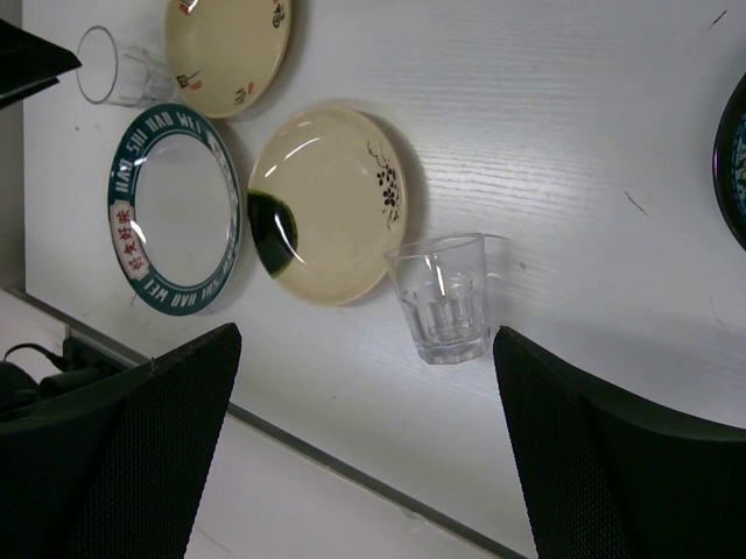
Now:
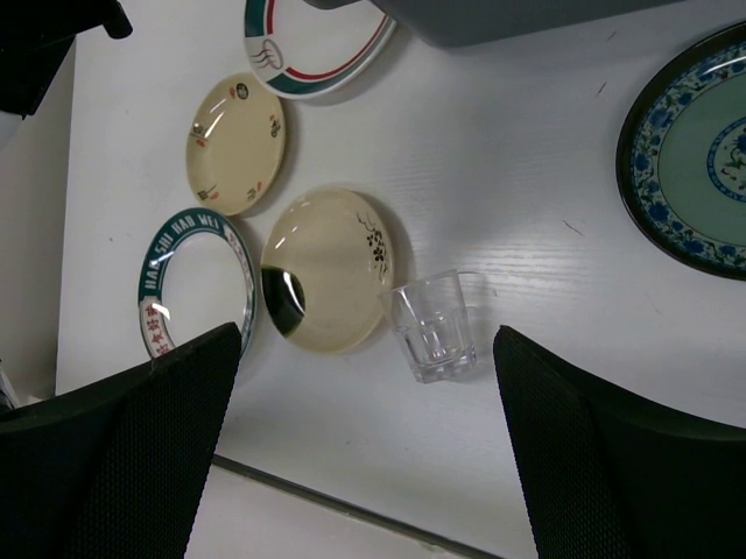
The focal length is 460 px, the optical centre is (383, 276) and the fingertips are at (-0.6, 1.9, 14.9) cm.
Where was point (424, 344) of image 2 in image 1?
[434, 320]
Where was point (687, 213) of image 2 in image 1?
out of view
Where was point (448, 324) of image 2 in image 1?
[463, 300]
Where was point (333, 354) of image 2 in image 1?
[327, 305]
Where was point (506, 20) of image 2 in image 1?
out of view
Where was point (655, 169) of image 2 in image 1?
out of view
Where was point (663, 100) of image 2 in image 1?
out of view
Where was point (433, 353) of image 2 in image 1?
[442, 331]
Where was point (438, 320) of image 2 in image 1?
[453, 295]
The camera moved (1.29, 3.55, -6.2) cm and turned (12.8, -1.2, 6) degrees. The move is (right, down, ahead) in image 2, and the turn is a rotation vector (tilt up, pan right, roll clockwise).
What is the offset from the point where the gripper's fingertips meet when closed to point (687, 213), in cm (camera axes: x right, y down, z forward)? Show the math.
In image 1: out of view, so can't triangulate
Estimated depth: about 28.0 cm
Right of the camera: about 18.8 cm
Down from the camera: about -3.9 cm
From the fingertips = (right, down, depth) - fingertips = (18.8, -3.9, 28.0) - (-0.6, 1.9, 14.9) = (19.4, -5.8, 13.1) cm
Between the fingers? no
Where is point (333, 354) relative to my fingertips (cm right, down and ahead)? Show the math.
In image 1: (327, 305)
Lens distortion: small
With the camera's turn undone = (327, 305) rotated by (-12.8, 1.2, -6) degrees = (344, 417)
Parallax in y = 417 - 354 = 63 px
Pixels from centre = 417 - 276 = 141 px
Depth = (focal length * move down - pixels from centre * move ahead) / parallax = (460 * 3.55 - 141 * (-6.2)) / 63 = (1633 - (-874.2)) / 63 = 2507.2 / 63 = 39.8 cm
Right of the camera = (x - centre x) * depth / focal length = (333 - 383) * 39.8 / 460 = -4.3 cm
Down from the camera = (y - centre y) * depth / focal length = (354 - 276) * 39.8 / 460 = 6.7 cm
From the fingertips = (right, down, depth) - fingertips = (-4.3, 6.7, 39.8) - (-0.6, 1.9, 14.9) = (-3.7, 4.8, 24.9) cm
Between the fingers? no
